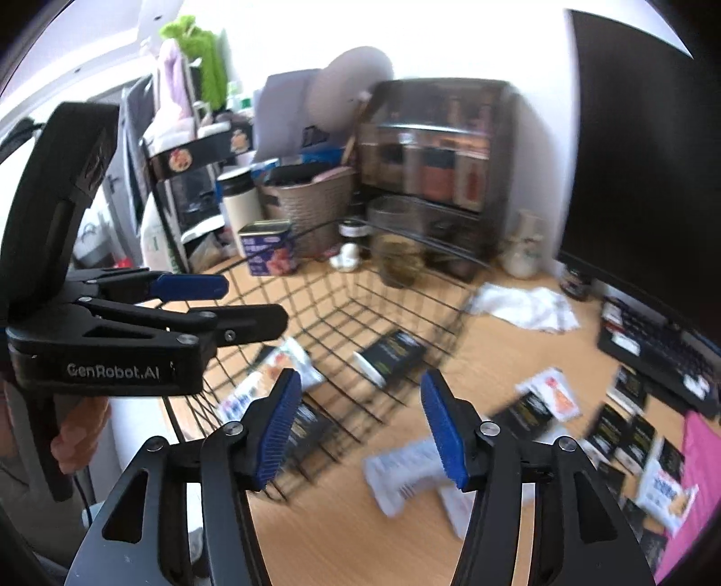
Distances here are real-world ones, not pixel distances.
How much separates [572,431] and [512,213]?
38.1 cm

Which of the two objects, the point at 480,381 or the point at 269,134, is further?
the point at 269,134

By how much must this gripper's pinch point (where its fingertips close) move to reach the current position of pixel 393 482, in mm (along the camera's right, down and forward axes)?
(25, 100, 49)

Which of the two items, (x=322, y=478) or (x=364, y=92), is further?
(x=364, y=92)

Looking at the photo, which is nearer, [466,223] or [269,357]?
[269,357]

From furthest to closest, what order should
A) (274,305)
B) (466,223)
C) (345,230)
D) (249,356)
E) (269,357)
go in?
(345,230), (466,223), (249,356), (269,357), (274,305)

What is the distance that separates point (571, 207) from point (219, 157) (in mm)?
581

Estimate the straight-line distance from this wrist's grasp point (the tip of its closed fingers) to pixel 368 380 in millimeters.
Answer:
164

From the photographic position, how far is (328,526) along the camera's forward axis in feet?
0.551

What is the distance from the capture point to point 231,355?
327mm

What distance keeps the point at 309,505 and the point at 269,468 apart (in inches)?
6.63

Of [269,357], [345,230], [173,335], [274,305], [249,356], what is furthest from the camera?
[345,230]

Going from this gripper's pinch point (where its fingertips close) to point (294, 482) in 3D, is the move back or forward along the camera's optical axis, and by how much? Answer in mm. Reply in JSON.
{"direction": "forward", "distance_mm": 71}

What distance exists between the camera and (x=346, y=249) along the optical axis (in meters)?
0.450

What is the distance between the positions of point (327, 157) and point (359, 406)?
468mm

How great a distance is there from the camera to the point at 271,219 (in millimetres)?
500

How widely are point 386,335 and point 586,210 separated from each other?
0.278m

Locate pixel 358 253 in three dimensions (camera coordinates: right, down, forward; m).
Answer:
(-0.001, -0.083, 0.457)

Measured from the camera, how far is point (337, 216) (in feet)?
1.606

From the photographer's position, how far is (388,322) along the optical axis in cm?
35.8

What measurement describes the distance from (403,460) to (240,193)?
0.474 m

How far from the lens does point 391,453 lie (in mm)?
203

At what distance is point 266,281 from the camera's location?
0.451 m

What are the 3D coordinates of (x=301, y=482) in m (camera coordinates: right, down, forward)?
(-0.050, 0.155, 0.200)

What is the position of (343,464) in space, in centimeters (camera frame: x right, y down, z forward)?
(-1.4, 14.1, 21.5)

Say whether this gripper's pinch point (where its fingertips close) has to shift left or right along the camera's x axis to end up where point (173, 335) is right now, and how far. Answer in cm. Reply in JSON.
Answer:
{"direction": "left", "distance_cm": 6.4}

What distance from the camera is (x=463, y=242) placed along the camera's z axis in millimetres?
388
